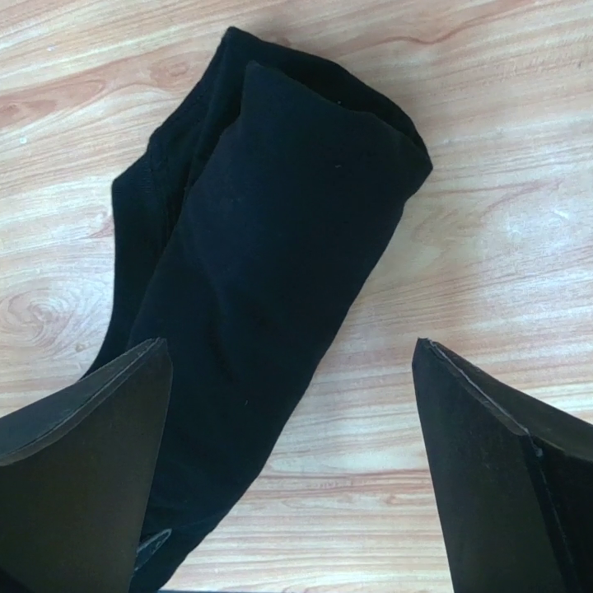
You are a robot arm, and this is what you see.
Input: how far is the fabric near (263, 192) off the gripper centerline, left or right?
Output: left: 0.010 metres
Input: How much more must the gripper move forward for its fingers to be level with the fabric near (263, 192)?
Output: about 0.065 metres
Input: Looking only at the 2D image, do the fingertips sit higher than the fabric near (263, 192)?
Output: no
